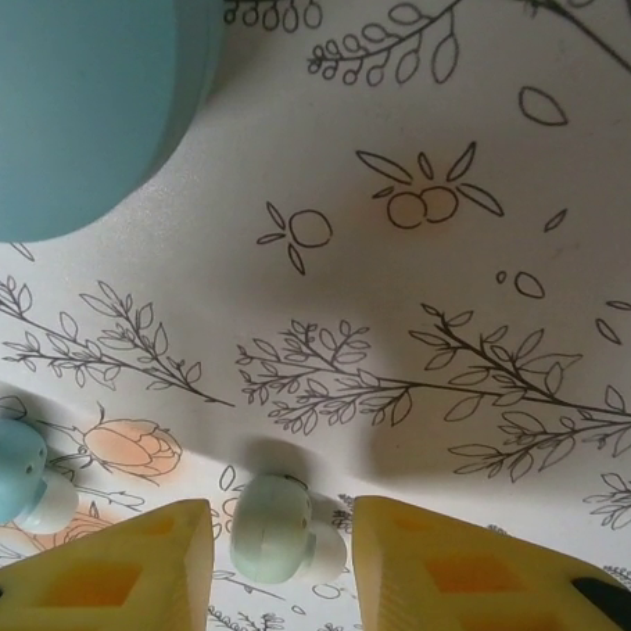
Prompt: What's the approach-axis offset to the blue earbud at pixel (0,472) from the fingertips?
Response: 0.005 m

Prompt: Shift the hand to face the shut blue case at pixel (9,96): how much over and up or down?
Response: left by 0.023 m, then up by 0.069 m

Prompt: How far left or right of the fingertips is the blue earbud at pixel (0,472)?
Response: left by 0.050 m

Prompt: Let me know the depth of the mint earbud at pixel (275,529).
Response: 0.094 m

